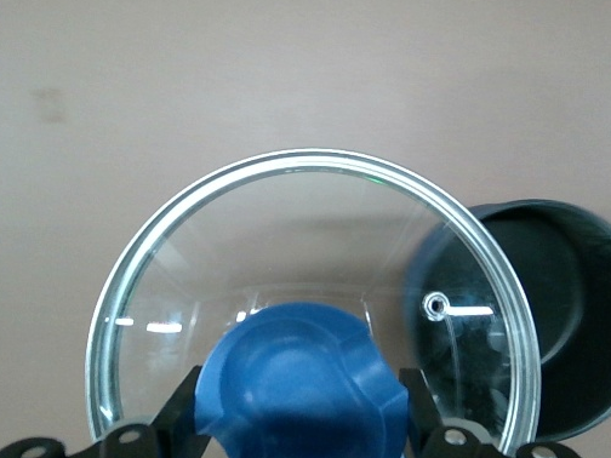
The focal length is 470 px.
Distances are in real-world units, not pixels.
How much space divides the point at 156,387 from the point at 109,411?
9.8 cm

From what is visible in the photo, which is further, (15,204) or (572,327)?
(15,204)

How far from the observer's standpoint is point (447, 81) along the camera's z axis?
0.384m

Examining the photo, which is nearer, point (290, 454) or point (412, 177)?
point (290, 454)

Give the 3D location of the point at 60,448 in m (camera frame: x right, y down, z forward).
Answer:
(-0.057, 0.051, 0.114)

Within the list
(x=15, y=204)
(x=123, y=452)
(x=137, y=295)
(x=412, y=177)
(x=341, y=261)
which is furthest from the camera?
(x=15, y=204)

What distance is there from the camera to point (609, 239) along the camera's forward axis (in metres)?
0.315

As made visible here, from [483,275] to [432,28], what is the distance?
26.7 centimetres

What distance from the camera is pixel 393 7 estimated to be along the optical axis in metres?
0.380

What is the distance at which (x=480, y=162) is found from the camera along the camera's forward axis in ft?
1.275

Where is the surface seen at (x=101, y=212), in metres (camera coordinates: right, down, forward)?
(-0.173, -0.014, 0.410)

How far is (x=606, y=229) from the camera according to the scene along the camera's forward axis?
309 millimetres

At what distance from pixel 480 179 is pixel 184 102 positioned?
259 mm

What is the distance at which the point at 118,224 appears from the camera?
41.0 centimetres

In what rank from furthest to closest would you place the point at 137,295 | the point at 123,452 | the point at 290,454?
the point at 137,295 → the point at 290,454 → the point at 123,452

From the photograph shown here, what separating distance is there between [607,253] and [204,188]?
0.301 metres

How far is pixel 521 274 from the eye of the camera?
1.286 ft

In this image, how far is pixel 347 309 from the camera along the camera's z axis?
1.120 ft

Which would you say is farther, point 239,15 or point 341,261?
point 239,15

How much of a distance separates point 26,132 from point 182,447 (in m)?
0.367

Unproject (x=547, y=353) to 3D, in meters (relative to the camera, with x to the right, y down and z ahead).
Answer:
(0.207, 0.107, 0.393)

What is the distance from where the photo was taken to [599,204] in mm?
386
